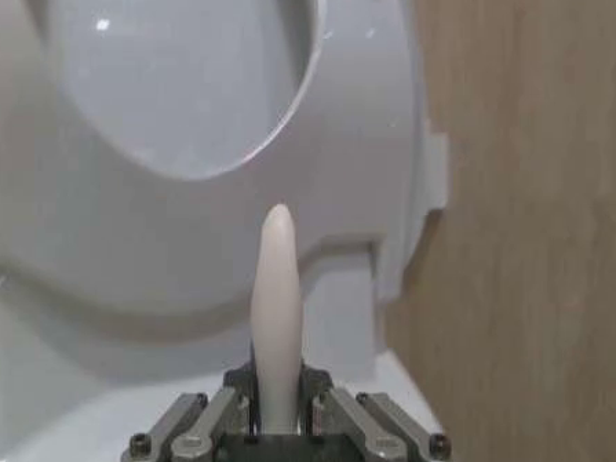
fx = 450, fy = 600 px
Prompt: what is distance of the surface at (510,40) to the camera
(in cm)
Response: Around 65.0 cm

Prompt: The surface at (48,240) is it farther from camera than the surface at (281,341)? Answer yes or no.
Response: Yes

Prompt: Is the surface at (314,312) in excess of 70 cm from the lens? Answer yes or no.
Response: No

